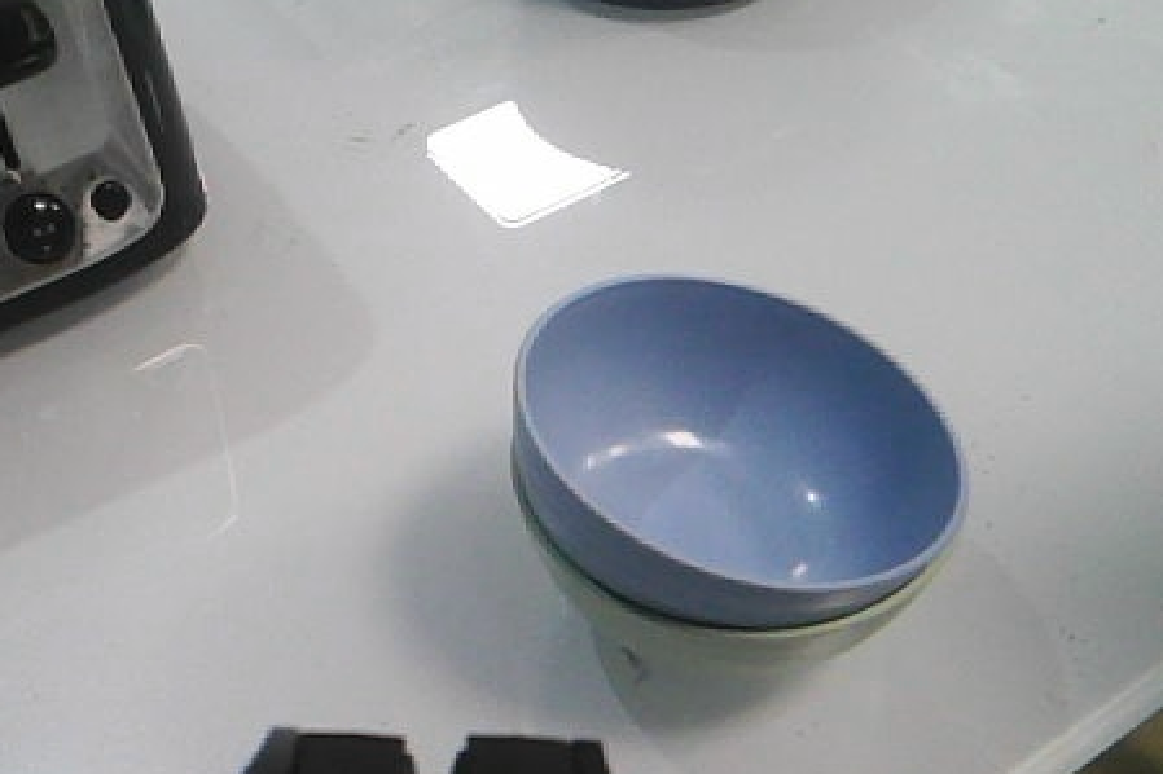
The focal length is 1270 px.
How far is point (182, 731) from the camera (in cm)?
40.3
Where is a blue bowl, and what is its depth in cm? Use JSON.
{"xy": [736, 467], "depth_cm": 42.9}
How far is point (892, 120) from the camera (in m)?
0.580
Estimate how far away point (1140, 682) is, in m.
0.394
